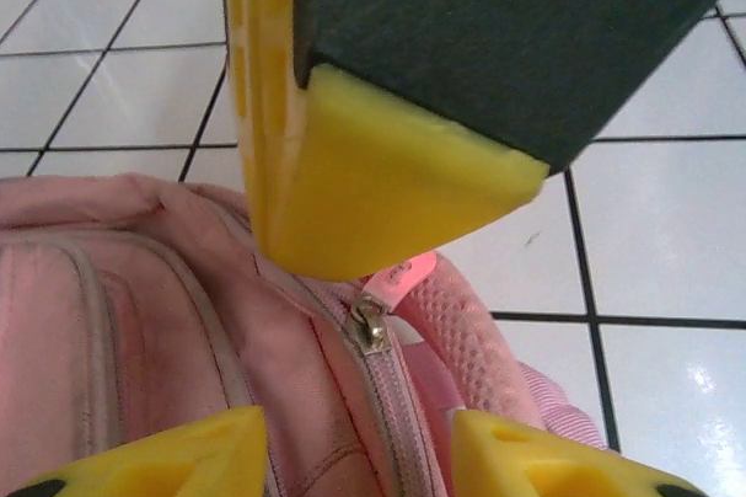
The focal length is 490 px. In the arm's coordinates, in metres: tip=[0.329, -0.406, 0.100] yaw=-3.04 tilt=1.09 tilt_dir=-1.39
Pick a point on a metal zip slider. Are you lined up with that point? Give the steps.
Metal zip slider: pixel (369, 324)
Where the gripper would land if it went straight down: (374, 469)
Gap right in the picture ≈ 0.000 m
Gap up in the picture ≈ 0.033 m
Picture right, in the arm's axes = (cos(yaw), sin(yaw)) = (cos(-3.04), sin(-3.04)) = (-0.995, -0.101)
Picture up, in the arm's axes = (-sin(yaw), cos(yaw)) = (0.101, -0.995)
Move = gap right × picture right + gap up × picture up = 0.000 × (-0.995, -0.101) + 0.033 × (0.101, -0.995) = (0.003, -0.033) m
Goal = tip + move = (0.329, -0.406) + (0.003, -0.033) = (0.332, -0.439) m
Distance to move = √(0.003² + (-0.033)²) = 0.033 m
Lined up (within 0.02 m)? 0.033 ≥ 0.02, so no
